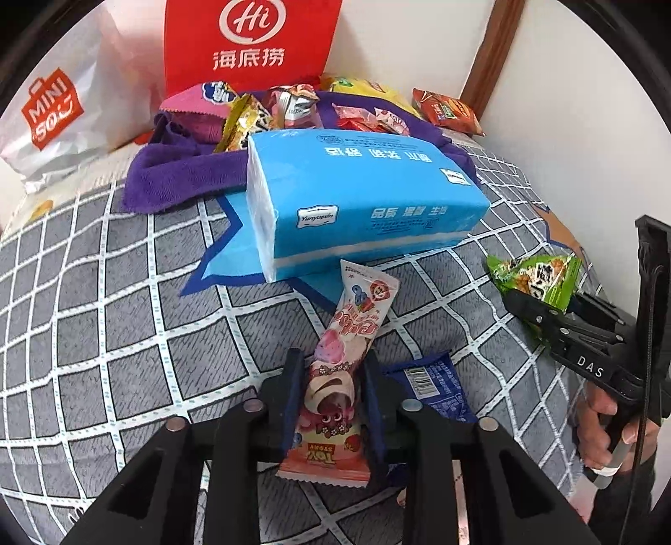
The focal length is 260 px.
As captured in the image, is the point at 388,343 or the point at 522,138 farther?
the point at 522,138

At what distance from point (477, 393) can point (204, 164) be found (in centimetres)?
22.9

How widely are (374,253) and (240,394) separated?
0.371 ft

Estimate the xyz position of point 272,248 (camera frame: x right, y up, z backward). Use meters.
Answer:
(-0.028, 0.021, -0.120)

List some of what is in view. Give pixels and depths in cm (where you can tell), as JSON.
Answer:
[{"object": "blue tissue pack", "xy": [357, 197], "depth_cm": 11.6}, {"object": "red bag", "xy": [252, 42]}, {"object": "white bag", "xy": [55, 113]}]

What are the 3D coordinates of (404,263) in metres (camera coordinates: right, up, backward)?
(0.051, 0.020, -0.175)

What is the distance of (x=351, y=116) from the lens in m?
0.262

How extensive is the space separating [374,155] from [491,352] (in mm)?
147

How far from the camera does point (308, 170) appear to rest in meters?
0.118

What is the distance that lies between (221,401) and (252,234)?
0.106m

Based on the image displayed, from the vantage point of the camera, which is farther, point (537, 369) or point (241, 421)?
point (537, 369)

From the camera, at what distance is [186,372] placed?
0.355 ft

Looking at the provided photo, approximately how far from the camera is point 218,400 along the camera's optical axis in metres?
0.105

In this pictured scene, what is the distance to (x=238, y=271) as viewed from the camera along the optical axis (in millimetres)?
146

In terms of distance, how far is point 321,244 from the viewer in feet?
0.426

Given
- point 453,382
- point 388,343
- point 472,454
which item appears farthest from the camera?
point 388,343

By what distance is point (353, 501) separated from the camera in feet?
0.288

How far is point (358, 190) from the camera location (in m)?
0.119
